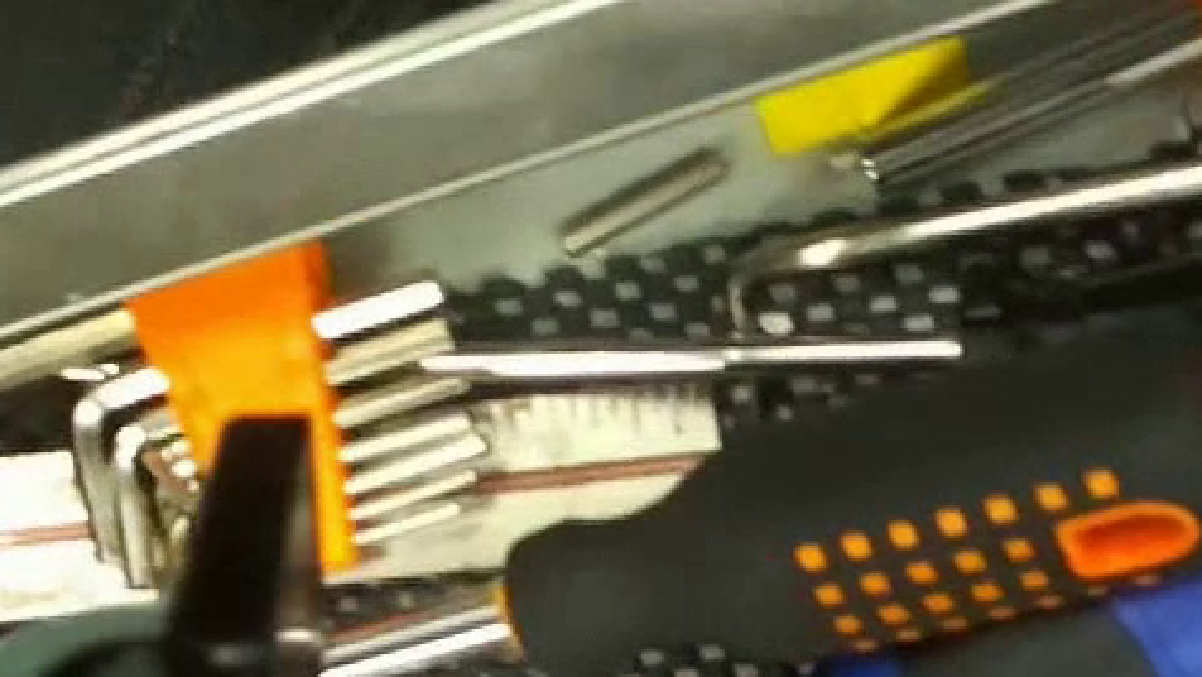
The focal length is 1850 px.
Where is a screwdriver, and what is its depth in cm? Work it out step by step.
Pixel: (1051, 473)
Opposite edges: (771, 426), (829, 656)
Apparent span = √((829 − 771)² + (656 − 426)²) = 237 px
Actual span ≈ 3.2 cm
Distance from the camera = focal length × actual span / apparent span = 1850 × 3.2 / 237 = 25.0 cm
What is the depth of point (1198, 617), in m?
0.24
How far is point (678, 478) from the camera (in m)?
0.28
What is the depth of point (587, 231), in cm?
27.3
